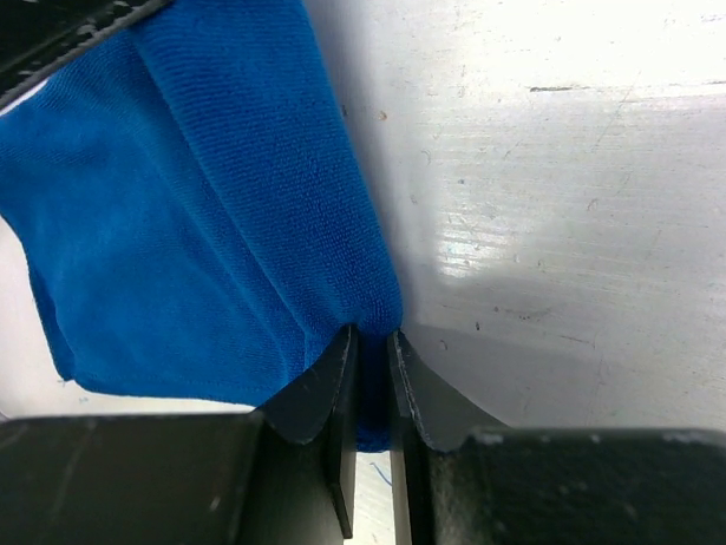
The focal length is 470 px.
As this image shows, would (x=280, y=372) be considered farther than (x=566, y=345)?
Yes

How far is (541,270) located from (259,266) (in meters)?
0.094

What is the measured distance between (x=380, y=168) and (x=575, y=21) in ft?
0.206

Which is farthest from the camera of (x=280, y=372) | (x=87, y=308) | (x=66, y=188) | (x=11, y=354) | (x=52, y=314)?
(x=11, y=354)

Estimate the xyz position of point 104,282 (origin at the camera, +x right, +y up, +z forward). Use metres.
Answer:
(-0.124, -0.005, 0.226)

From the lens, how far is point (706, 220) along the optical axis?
0.321 feet

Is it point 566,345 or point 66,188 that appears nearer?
point 566,345

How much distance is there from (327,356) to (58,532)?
0.087 m

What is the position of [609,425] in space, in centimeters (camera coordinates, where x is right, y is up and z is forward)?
(6.6, -4.1, 12.0)

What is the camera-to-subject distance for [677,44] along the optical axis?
9.4cm

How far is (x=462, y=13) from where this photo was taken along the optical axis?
118 mm

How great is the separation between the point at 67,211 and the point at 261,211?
143 millimetres

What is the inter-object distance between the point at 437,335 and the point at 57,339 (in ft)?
0.778

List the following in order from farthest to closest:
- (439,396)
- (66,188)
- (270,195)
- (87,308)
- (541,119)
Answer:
(87,308) → (66,188) → (270,195) → (541,119) → (439,396)

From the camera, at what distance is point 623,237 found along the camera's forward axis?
0.355 ft

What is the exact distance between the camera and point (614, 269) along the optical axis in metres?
0.111

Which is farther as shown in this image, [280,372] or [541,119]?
[280,372]

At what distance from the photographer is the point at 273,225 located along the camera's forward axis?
0.467 ft

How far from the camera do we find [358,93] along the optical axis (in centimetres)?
14.1

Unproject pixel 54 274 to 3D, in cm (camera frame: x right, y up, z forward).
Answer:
(-16.7, -0.1, 25.5)

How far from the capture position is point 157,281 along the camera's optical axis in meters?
0.205

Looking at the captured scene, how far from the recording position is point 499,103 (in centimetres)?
11.8

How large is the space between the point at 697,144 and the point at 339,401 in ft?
0.302
